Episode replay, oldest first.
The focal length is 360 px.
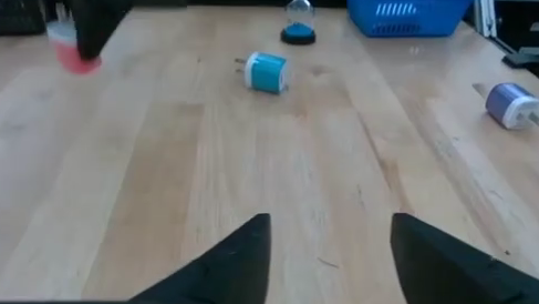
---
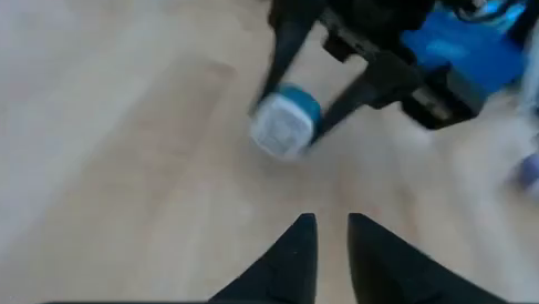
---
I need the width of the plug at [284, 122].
3.3 cm
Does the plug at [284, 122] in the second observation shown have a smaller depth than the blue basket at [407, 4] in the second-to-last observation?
yes
